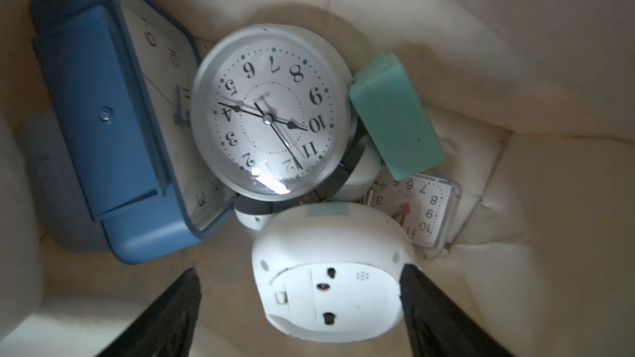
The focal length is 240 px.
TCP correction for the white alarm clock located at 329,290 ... Right 0.7 in and down 1.3 in
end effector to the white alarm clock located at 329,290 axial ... 0.8 in
